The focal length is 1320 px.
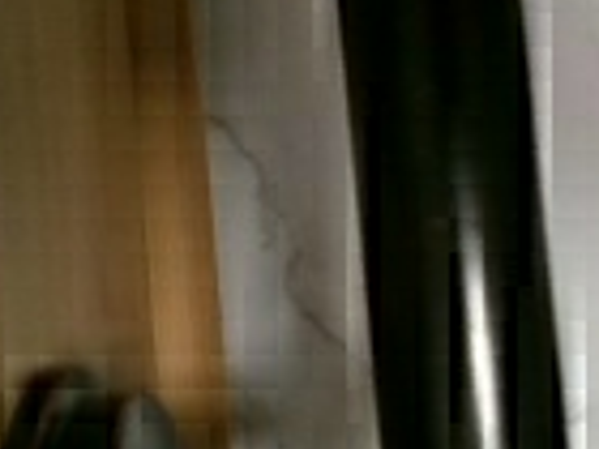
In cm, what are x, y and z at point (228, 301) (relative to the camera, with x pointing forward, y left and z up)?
(23.3, 1.2, -1.3)

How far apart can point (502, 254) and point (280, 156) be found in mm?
96

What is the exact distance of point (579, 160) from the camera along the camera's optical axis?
22.9cm

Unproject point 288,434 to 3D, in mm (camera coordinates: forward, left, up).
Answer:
(234, 2, -36)

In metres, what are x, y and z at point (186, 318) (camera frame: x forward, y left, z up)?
(0.215, 0.018, -0.015)

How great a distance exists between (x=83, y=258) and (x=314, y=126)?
0.078 metres

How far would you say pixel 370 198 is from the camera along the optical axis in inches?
5.74

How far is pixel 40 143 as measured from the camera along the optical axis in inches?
5.78

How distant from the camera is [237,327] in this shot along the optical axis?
0.764 feet

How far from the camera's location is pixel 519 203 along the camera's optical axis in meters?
0.143

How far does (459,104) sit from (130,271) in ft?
0.215

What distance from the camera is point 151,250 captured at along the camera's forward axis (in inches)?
7.92

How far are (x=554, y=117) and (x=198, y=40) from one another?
0.210 feet

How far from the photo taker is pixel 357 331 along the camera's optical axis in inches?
9.19

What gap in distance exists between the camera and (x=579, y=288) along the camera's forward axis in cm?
23.0

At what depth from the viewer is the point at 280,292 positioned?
0.233 metres

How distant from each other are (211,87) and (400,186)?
94mm
